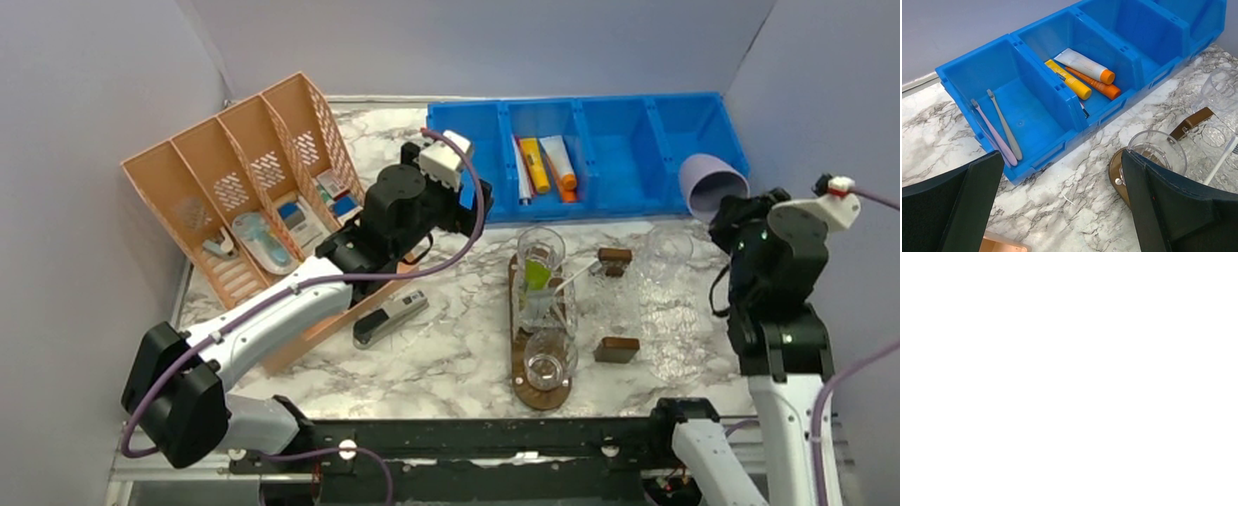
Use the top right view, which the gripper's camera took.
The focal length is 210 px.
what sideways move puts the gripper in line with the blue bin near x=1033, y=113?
2.9 inches left
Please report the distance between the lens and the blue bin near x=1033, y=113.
17.5 inches
